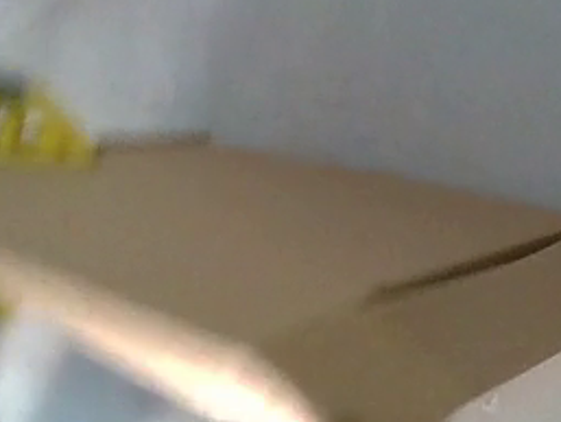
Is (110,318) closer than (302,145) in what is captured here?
Yes

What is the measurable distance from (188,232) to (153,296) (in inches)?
2.12

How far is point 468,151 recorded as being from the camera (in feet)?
1.10

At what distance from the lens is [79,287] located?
0.19m

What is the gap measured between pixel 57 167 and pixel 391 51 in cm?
14.8

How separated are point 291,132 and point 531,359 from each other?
0.19 meters

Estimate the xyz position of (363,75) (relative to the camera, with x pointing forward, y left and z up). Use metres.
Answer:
(0.378, -0.037, 0.058)

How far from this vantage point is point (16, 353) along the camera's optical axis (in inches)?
20.86

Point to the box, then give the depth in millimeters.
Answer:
[260, 280], 201 millimeters

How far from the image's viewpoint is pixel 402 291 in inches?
7.79

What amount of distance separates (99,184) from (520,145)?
154 mm

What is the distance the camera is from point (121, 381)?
45.9 cm

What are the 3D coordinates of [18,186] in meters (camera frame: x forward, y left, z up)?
(0.275, 0.081, 0.007)

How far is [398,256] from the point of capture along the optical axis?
0.23 meters

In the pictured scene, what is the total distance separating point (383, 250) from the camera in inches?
9.11

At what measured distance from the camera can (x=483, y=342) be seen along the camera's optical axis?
0.727 ft

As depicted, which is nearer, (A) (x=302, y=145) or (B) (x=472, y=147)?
(B) (x=472, y=147)
